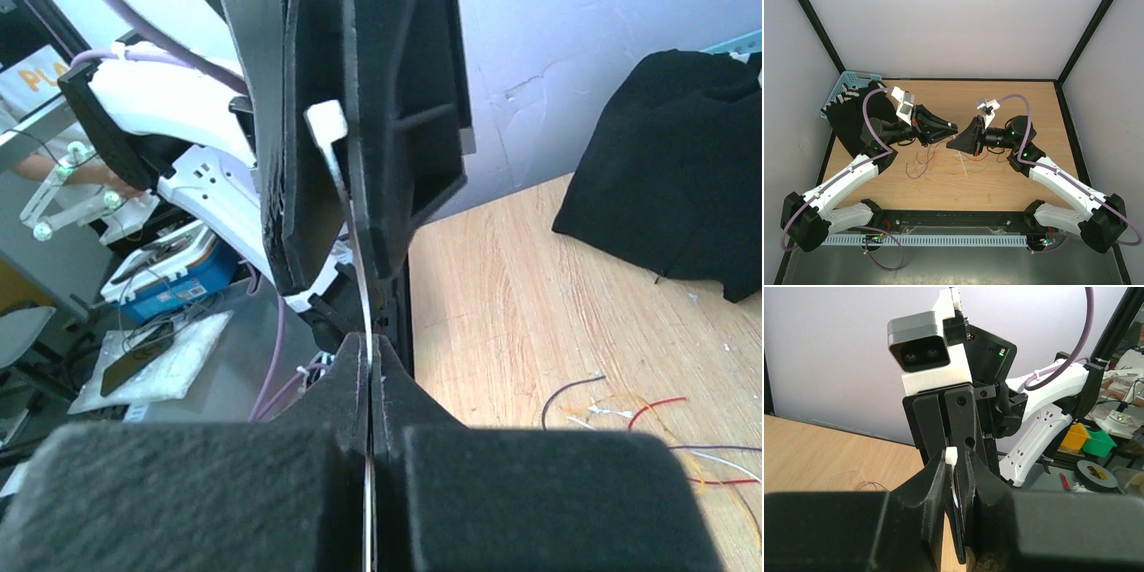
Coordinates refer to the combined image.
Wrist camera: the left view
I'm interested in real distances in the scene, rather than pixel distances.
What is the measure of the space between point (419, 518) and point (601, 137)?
0.644 metres

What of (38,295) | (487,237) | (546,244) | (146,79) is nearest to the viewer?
(146,79)

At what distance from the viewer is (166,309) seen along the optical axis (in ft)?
3.007

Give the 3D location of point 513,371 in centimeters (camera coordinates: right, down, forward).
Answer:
(14.3, 9.1, 51.6)

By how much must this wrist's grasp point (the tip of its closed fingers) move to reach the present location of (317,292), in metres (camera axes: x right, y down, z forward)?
(-0.066, -0.014, 0.353)

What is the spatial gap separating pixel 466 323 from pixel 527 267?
11.2cm

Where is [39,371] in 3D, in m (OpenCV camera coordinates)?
(-1.827, 0.437, 2.456)

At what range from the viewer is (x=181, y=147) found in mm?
442

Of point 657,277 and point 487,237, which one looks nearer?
point 657,277

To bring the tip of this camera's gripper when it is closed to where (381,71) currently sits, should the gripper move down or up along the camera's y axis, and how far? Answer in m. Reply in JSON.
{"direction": "up", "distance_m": 0.065}

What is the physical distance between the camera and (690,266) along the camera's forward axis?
19.07 inches

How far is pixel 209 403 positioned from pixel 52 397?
2471mm

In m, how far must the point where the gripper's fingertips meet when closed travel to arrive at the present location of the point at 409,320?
0.498

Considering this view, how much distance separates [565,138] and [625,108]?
0.178 metres

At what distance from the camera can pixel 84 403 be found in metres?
0.832

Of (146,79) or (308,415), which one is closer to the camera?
(308,415)

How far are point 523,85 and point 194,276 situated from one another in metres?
0.654

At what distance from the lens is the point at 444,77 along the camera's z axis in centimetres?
13.8

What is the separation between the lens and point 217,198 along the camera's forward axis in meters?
0.453

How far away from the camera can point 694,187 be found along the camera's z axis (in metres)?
0.490

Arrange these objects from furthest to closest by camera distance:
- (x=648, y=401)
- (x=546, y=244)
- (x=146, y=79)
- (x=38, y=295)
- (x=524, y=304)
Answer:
(x=38, y=295), (x=546, y=244), (x=524, y=304), (x=648, y=401), (x=146, y=79)

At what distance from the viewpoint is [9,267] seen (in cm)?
254.3

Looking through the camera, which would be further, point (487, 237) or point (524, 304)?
point (487, 237)

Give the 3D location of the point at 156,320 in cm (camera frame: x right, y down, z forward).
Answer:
(-44.3, 6.3, 90.6)

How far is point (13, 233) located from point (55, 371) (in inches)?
31.47

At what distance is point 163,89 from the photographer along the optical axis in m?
0.354

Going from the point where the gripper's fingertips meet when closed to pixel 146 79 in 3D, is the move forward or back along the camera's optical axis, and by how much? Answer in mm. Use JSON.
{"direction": "forward", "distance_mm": 207}
